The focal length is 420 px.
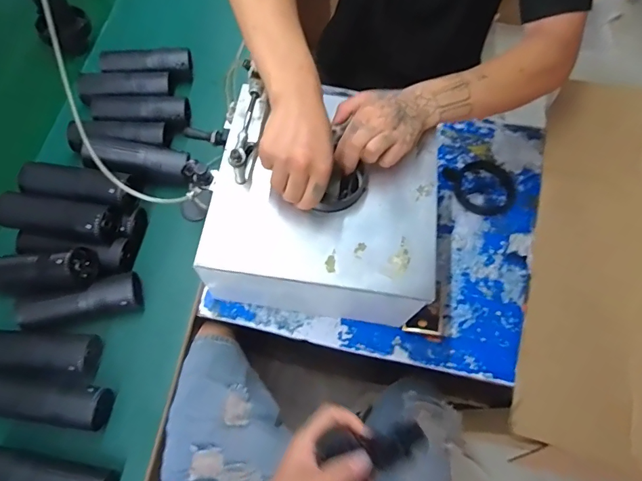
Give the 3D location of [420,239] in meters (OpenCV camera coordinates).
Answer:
(0.128, -0.002, 0.553)

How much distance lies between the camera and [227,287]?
661mm

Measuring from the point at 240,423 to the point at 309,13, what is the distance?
146.1cm

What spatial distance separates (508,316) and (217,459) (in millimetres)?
483

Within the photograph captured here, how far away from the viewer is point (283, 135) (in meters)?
0.477

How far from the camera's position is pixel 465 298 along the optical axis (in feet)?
2.276

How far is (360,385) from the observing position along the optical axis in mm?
1225

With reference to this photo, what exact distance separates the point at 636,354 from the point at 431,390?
1.125ft

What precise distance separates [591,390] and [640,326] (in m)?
0.127

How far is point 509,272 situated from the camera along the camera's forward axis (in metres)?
0.717

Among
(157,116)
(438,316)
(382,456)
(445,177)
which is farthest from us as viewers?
(445,177)

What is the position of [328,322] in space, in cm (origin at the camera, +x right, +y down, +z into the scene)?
(1.0, 12.8, 65.8)

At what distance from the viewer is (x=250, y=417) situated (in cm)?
58.8

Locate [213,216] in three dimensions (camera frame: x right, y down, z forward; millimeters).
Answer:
(-141, -31, 542)

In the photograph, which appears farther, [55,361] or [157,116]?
[157,116]

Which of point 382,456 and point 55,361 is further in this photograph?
point 55,361

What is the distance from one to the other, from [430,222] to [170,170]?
0.428m

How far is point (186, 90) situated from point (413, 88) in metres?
0.448

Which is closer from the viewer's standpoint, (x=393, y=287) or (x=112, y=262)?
(x=393, y=287)

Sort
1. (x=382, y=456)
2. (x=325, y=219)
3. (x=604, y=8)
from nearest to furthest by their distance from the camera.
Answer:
(x=382, y=456) → (x=325, y=219) → (x=604, y=8)

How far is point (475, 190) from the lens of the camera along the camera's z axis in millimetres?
772

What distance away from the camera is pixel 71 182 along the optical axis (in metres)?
0.593

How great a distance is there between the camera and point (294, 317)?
2.156ft
